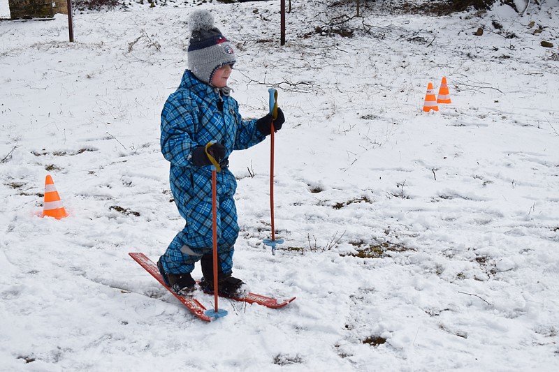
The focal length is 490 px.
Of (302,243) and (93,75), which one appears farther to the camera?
(93,75)

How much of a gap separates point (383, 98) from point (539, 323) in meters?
7.49

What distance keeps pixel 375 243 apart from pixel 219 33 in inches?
98.0

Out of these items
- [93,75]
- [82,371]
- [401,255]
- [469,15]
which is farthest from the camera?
[469,15]

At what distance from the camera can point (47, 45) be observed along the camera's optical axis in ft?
56.9

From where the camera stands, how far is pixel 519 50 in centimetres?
1380

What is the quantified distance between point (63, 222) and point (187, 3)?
2112 cm

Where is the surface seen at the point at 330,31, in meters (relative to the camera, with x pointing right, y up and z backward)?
(1.79, 5.42, -17.03)

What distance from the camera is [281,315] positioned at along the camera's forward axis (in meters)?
3.61

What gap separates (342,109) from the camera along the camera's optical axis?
30.8 feet

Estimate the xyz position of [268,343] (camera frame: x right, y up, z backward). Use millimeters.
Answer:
(-73, -1056, -3275)

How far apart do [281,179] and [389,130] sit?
97.3 inches

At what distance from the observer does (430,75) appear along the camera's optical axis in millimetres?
12078

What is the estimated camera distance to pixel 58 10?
22.5 m

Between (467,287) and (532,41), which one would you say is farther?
(532,41)

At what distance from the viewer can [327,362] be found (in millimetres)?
3094

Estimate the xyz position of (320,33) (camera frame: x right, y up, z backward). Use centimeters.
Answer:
(143, 535, -1705)

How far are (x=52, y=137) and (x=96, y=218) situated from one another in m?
3.97

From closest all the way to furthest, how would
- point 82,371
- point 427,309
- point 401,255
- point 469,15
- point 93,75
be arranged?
point 82,371, point 427,309, point 401,255, point 93,75, point 469,15

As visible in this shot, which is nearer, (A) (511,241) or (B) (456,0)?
(A) (511,241)

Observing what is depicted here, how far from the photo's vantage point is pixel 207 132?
139 inches

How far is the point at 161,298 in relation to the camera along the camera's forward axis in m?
3.89

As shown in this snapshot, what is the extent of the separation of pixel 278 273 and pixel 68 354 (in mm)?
1776
